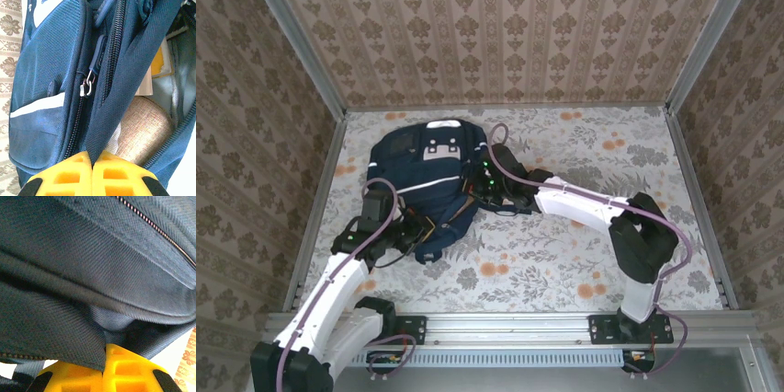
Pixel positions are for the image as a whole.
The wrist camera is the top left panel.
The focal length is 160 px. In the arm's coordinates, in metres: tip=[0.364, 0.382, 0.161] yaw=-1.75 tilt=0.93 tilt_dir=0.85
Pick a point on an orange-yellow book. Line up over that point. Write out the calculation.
Orange-yellow book: pixel (159, 61)
Going straight down, the gripper lands at: (141, 140)
Error right in the picture ≈ -0.006 m (as if seen from straight overhead; perspective puts the point's pixel right of the landing spot)
Error up in the picture ≈ 0.070 m
Picture right, in the arm's axes = (cos(yaw), sin(yaw)) = (cos(-1.75), sin(-1.75)) = (-0.178, -0.984)
Picture up, in the arm's axes = (-sin(yaw), cos(yaw)) = (0.984, -0.178)
Move = error right × picture right + error up × picture up = -0.006 × (-0.178, -0.984) + 0.070 × (0.984, -0.178) = (0.070, -0.007) m
Goal = tip + move = (0.364, 0.382) + (0.070, -0.007) = (0.434, 0.375) m
Distance to move = √(0.070² + (-0.007)²) = 0.070 m
Lined up already (within 0.02 m)? 0.070 ≥ 0.02, so no
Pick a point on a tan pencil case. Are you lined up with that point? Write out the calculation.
Tan pencil case: pixel (145, 127)
Going straight down, the gripper lands at: (141, 140)
Error right in the picture ≈ 0.002 m
Error up in the picture ≈ 0.011 m
Picture right, in the arm's axes = (cos(yaw), sin(yaw)) = (cos(-1.75), sin(-1.75)) = (-0.178, -0.984)
Picture up, in the arm's axes = (-sin(yaw), cos(yaw)) = (0.984, -0.178)
Move = error right × picture right + error up × picture up = 0.002 × (-0.178, -0.984) + 0.011 × (0.984, -0.178) = (0.010, -0.004) m
Goal = tip + move = (0.364, 0.382) + (0.010, -0.004) = (0.374, 0.378) m
Distance to move = √(0.010² + (-0.004)²) = 0.011 m
Lined up (within 0.02 m)? 0.011 < 0.02, so yes
